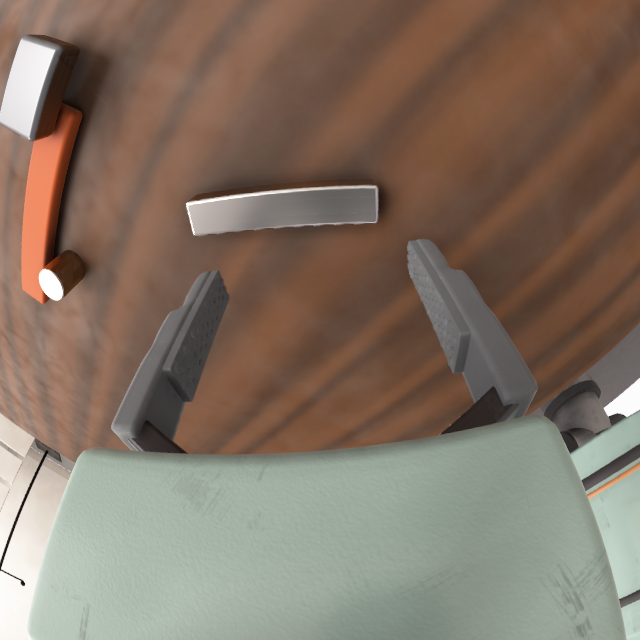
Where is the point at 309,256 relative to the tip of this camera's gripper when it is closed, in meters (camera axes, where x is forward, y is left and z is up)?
(0.044, 0.003, 0.015)

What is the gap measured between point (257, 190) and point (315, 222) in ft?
0.106

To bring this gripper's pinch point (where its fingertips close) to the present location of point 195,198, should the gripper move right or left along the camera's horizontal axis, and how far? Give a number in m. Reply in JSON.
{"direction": "left", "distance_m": 0.061}

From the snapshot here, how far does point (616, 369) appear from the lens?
1320 mm

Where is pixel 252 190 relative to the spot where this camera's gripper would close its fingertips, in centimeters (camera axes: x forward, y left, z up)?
(0.9, 3.0, 4.1)

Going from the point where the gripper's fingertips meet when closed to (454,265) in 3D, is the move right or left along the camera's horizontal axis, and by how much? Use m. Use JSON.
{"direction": "right", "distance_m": 0.083}

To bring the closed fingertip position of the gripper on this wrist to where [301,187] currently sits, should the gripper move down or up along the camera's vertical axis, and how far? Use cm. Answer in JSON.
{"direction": "up", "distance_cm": 4.0}

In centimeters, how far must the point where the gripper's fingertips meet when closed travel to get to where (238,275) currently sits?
7.1

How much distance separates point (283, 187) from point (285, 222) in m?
0.017

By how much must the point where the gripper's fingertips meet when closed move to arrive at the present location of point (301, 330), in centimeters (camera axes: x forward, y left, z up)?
(7.7, 1.0, -2.9)

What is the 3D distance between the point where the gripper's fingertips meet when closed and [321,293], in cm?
5.9

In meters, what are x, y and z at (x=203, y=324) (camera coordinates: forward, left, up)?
(0.110, 0.043, -0.002)

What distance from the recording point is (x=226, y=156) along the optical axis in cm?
14.2

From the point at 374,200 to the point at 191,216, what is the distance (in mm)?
91

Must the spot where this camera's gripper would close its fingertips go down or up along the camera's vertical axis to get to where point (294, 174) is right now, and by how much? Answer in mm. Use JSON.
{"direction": "up", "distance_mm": 52}

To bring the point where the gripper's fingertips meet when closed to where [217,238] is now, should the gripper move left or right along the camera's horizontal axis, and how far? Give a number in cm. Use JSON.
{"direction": "left", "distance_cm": 5.6}

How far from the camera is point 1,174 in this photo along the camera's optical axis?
131 millimetres

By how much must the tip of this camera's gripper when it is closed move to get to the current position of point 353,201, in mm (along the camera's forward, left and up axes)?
(7, -18, 34)

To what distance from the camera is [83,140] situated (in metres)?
0.129

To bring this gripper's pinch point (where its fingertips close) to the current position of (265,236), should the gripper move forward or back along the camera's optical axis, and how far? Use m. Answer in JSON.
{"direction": "forward", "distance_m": 0.037}
